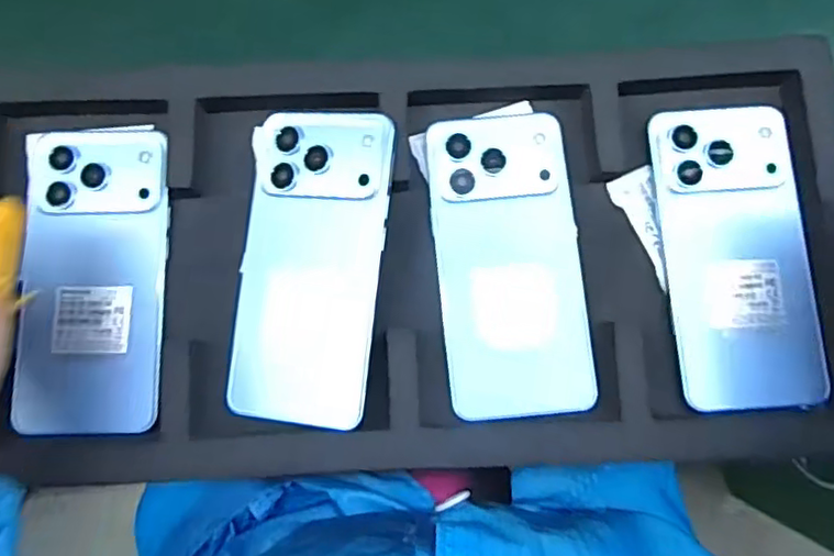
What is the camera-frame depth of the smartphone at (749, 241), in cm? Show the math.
Opposite edges: (712, 107), (761, 411)
Real size across the view ~ 16.7 cm
Size in the image = sqrt((761 - 712)**2 + (411 - 107)**2) = 308 px
Focal length ~ 670 px
Distance from the camera = focal length * real size / size in the image = 670 * 16.7 / 308 = 36.3 cm
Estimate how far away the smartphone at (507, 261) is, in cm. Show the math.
Opposite edges: (488, 112), (527, 419)
Real size across the view ~ 16.8 cm
Size in the image = sqrt((527 - 488)**2 + (419 - 112)**2) = 309 px
Distance from the camera = focal length * real size / size in the image = 670 * 16.8 / 309 = 36.4 cm
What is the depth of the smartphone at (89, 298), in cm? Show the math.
Opposite edges: (100, 128), (83, 436)
Real size across the view ~ 17.0 cm
Size in the image = sqrt((100 - 83)**2 + (436 - 128)**2) = 308 px
Distance from the camera = focal length * real size / size in the image = 670 * 17.0 / 308 = 37.0 cm
